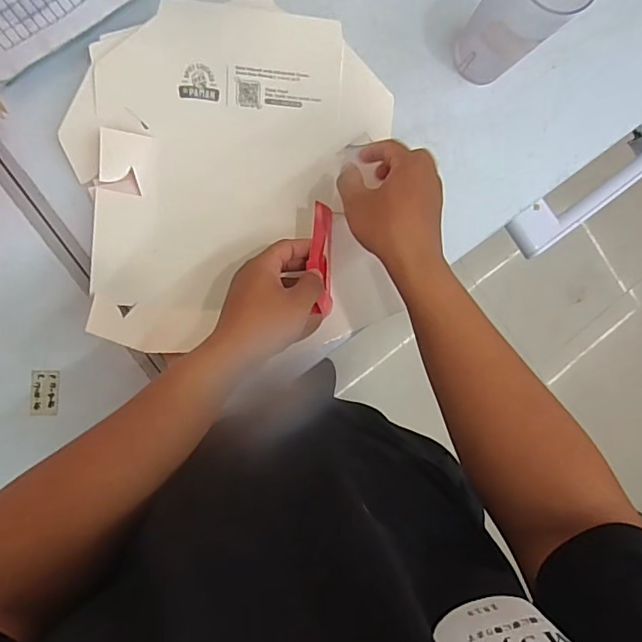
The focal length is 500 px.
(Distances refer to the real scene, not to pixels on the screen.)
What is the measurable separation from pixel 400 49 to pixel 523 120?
0.539ft

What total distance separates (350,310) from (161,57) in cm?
30.9

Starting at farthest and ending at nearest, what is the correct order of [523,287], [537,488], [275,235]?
[523,287]
[275,235]
[537,488]

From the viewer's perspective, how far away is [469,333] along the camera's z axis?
14.82 inches

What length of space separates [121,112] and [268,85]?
143 millimetres

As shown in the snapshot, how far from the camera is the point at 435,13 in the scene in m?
0.552

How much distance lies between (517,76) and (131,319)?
498 millimetres

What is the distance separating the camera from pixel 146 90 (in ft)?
1.600

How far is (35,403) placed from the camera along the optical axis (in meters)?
0.493

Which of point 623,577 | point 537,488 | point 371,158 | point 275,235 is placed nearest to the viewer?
point 623,577

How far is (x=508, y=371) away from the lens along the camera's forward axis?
37.4 cm

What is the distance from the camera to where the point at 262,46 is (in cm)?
48.9

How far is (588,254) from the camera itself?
4.862 ft

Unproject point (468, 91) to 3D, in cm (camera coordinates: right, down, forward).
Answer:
(16.6, -25.7, 56.1)

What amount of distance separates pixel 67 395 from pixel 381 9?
1.705 ft

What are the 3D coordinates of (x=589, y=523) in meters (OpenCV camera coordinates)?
(0.178, 0.134, 0.327)

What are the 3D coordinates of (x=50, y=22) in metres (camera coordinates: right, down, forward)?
(-0.252, -0.279, 0.480)

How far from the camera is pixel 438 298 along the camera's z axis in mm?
385

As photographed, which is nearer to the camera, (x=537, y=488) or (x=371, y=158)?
(x=537, y=488)

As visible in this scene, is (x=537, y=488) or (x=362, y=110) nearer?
(x=537, y=488)

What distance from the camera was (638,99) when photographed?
23.70 inches

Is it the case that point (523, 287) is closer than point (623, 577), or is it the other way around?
point (623, 577)

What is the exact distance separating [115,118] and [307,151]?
187 millimetres
